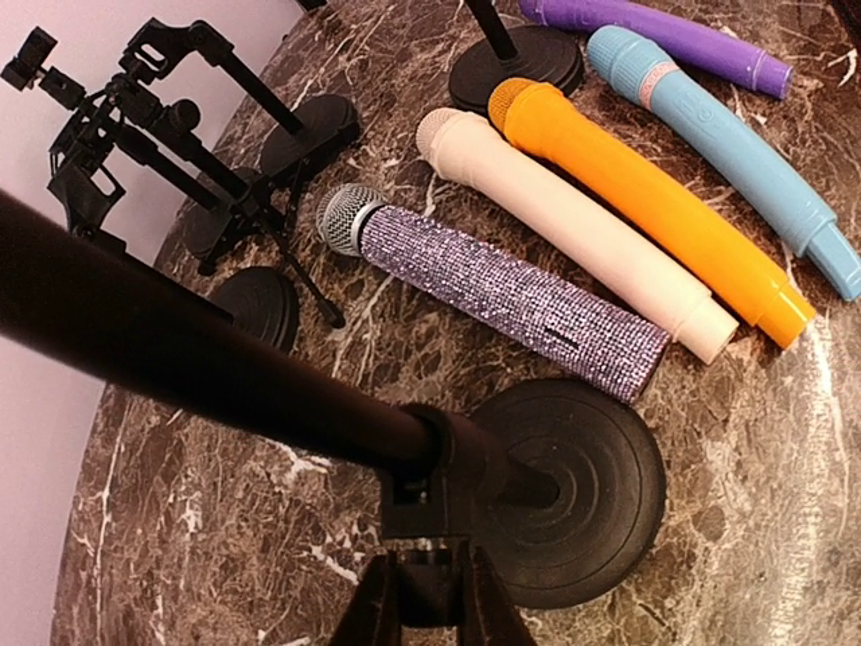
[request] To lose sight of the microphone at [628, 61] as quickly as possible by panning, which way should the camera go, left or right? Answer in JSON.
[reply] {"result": "left"}
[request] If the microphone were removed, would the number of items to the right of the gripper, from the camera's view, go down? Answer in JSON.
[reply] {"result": "yes"}
